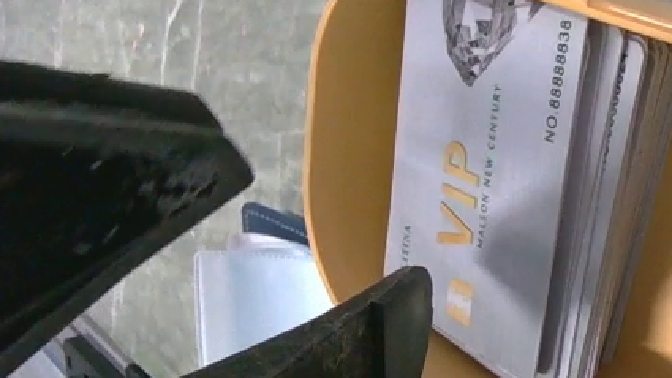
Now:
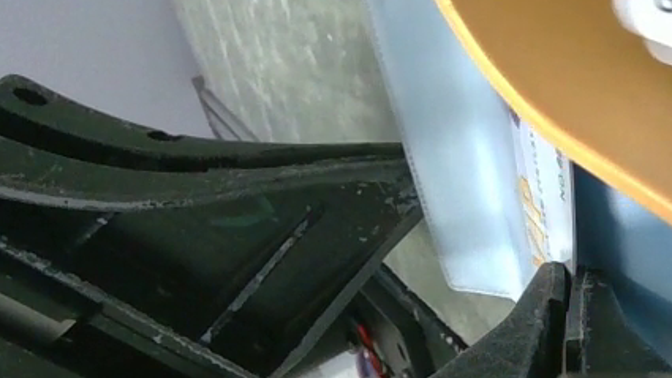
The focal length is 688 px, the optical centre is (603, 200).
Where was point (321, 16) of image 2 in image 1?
hidden
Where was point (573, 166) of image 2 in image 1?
hidden
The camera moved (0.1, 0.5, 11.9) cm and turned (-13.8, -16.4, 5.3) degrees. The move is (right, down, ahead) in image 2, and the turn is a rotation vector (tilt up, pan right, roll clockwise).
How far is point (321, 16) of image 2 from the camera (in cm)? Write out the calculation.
Same point in image 1: hidden, so can't triangulate
Estimated depth ≈ 25.6 cm
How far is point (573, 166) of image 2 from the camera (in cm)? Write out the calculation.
Same point in image 1: hidden, so can't triangulate
Estimated depth ≈ 12.8 cm
